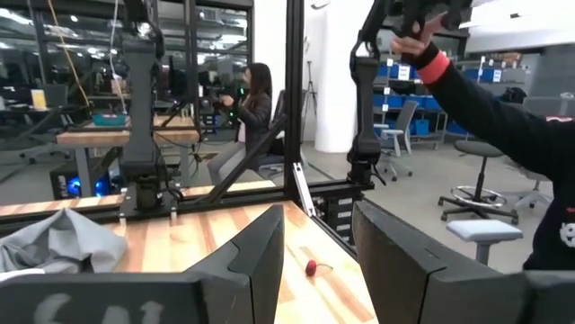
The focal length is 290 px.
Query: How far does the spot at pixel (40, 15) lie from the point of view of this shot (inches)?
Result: 139.2 in
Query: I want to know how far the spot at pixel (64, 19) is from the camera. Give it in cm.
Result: 363.6 cm
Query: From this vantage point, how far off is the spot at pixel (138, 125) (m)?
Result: 0.640 m
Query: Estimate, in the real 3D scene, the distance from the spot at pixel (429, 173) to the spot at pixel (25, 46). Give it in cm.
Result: 546.7 cm
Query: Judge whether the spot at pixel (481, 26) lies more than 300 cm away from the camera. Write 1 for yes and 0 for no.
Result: 1
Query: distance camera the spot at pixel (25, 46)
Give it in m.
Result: 3.552 m
